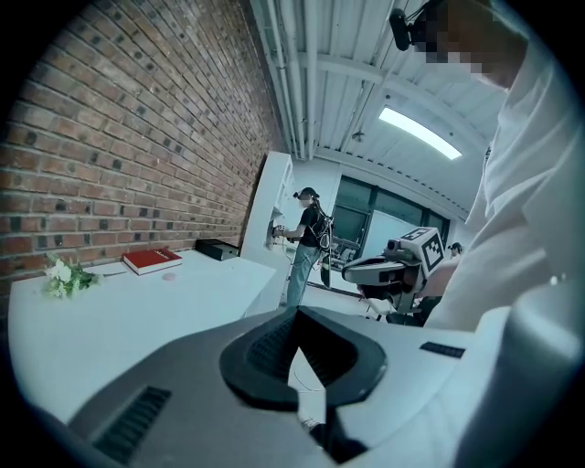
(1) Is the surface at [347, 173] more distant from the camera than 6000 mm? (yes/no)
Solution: no
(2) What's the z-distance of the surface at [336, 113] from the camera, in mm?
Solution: Depth: 1634 mm.
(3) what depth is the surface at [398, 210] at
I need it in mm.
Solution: Maybe 2910 mm.
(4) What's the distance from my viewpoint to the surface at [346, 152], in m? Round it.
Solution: Looks like 2.53 m.
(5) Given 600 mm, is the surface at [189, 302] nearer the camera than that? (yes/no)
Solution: yes
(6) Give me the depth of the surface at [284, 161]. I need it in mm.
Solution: Its depth is about 1495 mm.
